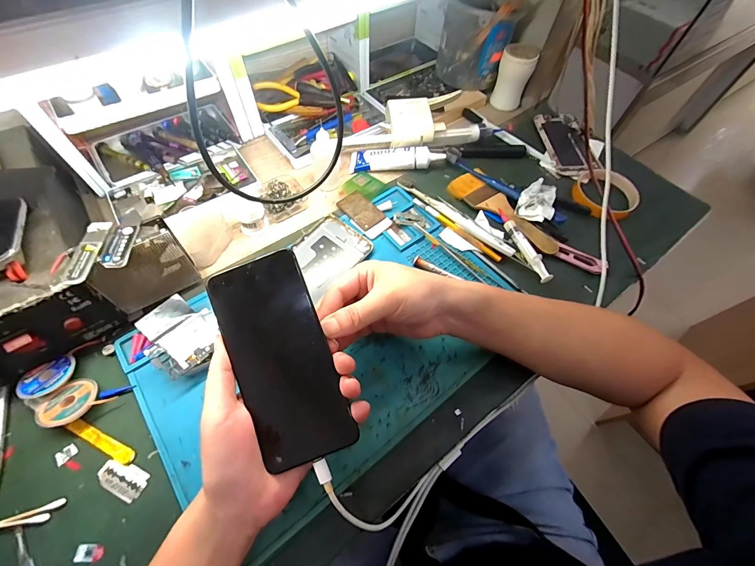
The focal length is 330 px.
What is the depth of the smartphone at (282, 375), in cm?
25.5
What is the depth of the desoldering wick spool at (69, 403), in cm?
30.3
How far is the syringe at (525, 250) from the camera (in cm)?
41.2
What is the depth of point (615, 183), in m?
0.448
